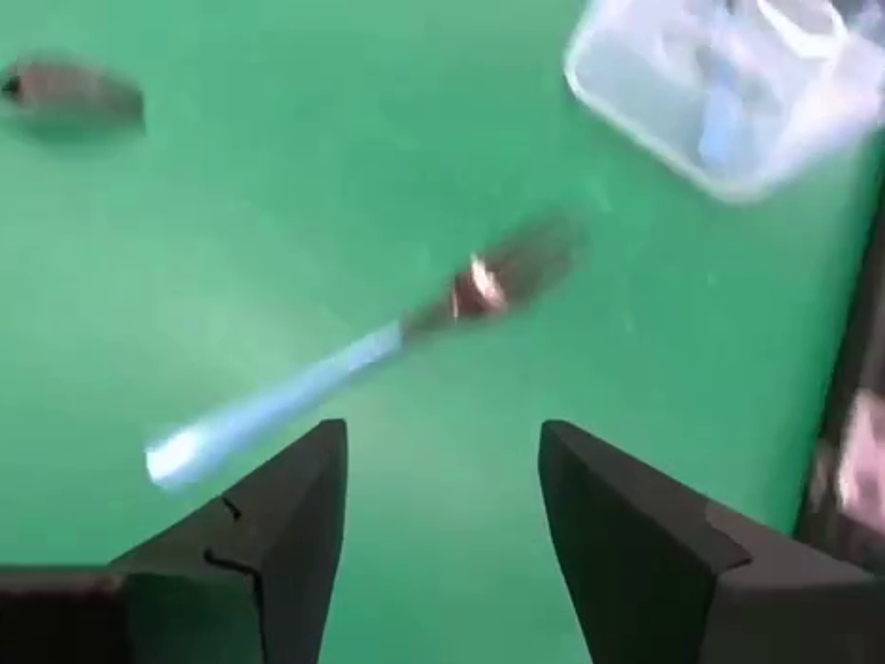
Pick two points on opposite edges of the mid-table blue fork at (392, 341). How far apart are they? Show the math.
Real span ~ 21.8 cm
Edge pixels: (155, 483), (581, 230)
Span in the image = sqrt((581 - 155)**2 + (483 - 230)**2) = 495 px
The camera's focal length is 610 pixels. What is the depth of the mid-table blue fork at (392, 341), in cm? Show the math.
Depth = focal length * real span / span in the image = 610 * 21.8 / 495 = 26.9 cm
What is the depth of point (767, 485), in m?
0.269
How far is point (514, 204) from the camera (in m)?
0.292
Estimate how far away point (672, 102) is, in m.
0.313
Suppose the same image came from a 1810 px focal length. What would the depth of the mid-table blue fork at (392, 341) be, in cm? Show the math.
Depth = focal length * real span / span in the image = 1810 * 21.8 / 495 = 79.7 cm
